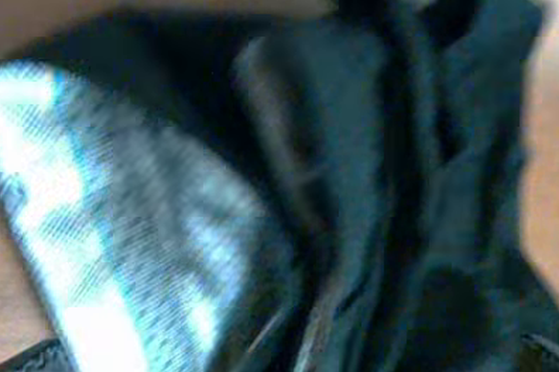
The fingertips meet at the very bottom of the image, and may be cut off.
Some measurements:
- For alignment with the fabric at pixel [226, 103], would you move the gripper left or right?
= left
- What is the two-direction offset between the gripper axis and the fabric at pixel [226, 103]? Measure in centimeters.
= 3 left; 3 up
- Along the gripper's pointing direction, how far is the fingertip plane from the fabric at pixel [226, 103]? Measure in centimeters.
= 11
